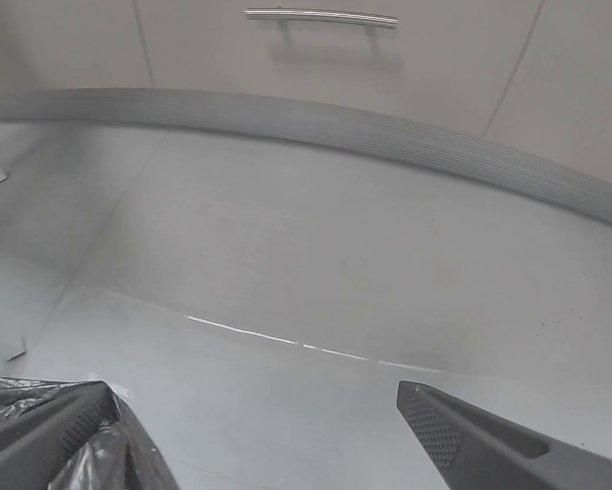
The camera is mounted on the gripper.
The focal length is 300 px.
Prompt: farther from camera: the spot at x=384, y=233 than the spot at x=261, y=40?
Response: Yes

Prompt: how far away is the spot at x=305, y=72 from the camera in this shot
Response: 33.9 centimeters

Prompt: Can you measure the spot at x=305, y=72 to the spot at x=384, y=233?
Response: 22.6 centimeters

